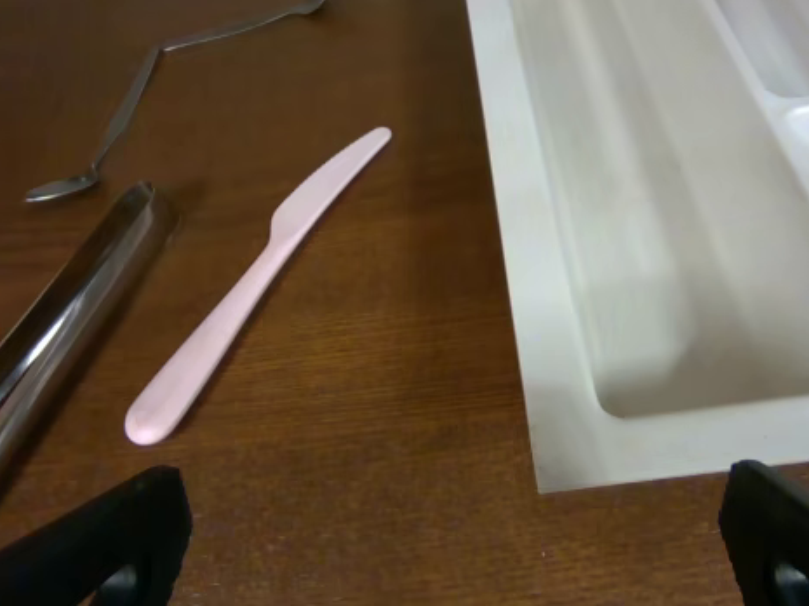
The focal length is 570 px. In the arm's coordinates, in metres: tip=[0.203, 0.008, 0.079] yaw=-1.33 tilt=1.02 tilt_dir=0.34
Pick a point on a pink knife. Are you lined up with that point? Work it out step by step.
Pink knife: pixel (157, 411)
Going straight down, the gripper lands at: (504, 563)
Error right in the picture ≈ -0.131 m
Error up in the picture ≈ 0.053 m
Picture right, in the arm's axes = (cos(yaw), sin(yaw)) = (cos(-1.33), sin(-1.33)) = (0.238, -0.971)
Picture up, in the arm's axes = (-sin(yaw), cos(yaw)) = (0.971, 0.238)
Move = error right × picture right + error up × picture up = -0.131 × (0.238, -0.971) + 0.053 × (0.971, 0.238) = (0.020, 0.140) m
Goal = tip + move = (0.203, 0.008) + (0.020, 0.140) = (0.223, 0.148) m
Length of the move = √(0.020² + 0.140²) = 0.141 m
Lined up (within 0.02 m)? 0.141 ≥ 0.02, so no
